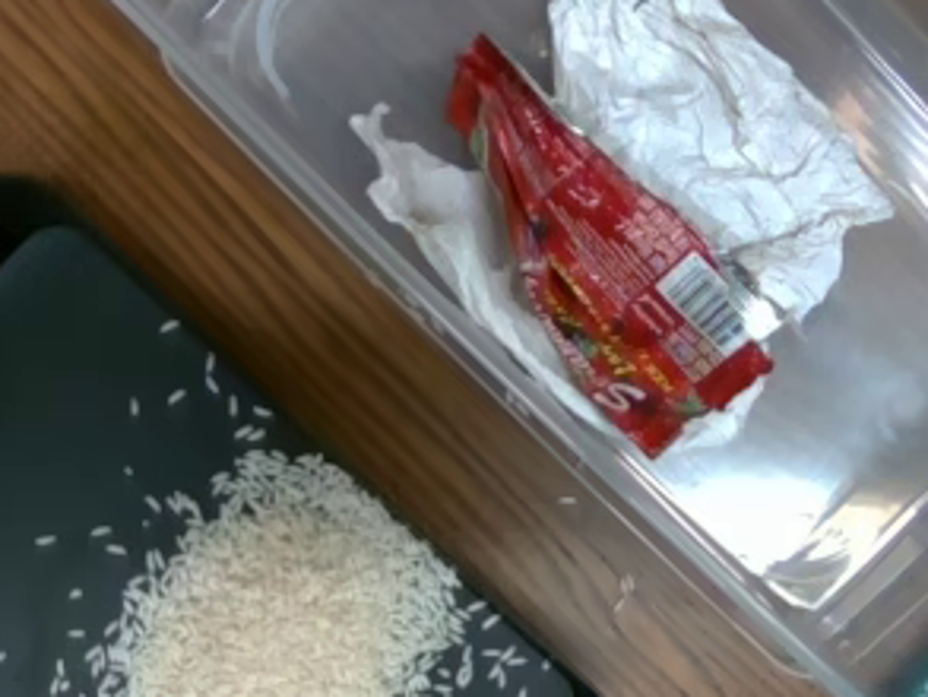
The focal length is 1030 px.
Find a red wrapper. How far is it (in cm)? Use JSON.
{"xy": [635, 296], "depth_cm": 31.5}
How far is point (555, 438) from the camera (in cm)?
35.6
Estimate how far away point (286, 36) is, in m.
0.340
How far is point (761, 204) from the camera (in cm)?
32.0
